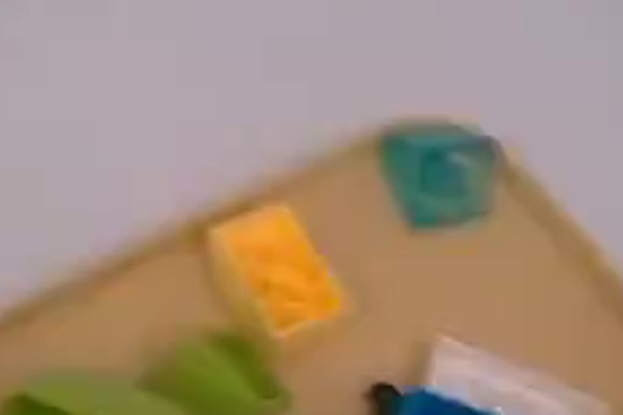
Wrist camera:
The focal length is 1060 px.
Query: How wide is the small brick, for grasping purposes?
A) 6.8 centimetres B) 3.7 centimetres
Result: B)
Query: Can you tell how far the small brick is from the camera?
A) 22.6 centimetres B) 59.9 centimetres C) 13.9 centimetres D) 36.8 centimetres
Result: D)
